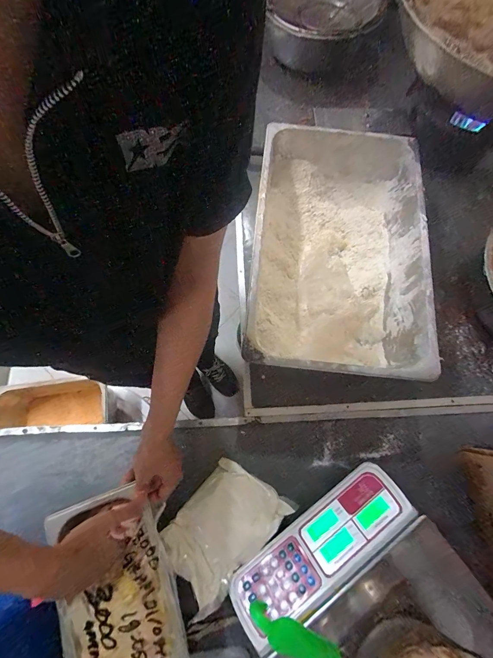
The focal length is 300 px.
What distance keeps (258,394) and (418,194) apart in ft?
1.698

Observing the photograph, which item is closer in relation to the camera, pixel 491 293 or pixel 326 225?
pixel 491 293

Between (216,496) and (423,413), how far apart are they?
444mm

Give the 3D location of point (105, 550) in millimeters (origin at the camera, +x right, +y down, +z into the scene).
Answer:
(-211, 333, 449)

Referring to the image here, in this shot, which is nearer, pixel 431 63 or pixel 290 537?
pixel 290 537

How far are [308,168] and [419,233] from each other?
0.300 m

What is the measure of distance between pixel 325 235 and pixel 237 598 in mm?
718

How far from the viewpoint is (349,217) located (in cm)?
72.4

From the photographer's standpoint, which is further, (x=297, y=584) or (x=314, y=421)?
(x=314, y=421)

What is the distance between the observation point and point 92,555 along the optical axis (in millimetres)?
439

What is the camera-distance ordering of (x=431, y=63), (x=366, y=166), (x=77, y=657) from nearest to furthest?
(x=77, y=657)
(x=431, y=63)
(x=366, y=166)

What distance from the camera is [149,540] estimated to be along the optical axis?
1.511ft

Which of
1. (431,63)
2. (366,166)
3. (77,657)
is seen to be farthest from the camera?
(366,166)

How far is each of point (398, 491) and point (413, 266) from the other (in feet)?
1.330

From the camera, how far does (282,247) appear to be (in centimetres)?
68.9

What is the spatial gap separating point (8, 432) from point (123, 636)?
0.413 metres

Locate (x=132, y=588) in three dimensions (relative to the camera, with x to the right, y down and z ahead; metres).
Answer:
(-0.167, 0.380, 0.437)

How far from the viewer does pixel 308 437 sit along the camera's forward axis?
0.601 metres

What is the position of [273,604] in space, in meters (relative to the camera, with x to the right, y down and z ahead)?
(0.041, 0.423, 0.459)

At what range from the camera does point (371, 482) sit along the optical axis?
52.0 cm

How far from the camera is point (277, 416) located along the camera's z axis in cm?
61.2

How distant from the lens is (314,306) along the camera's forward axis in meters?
0.652

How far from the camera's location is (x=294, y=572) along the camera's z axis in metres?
0.477
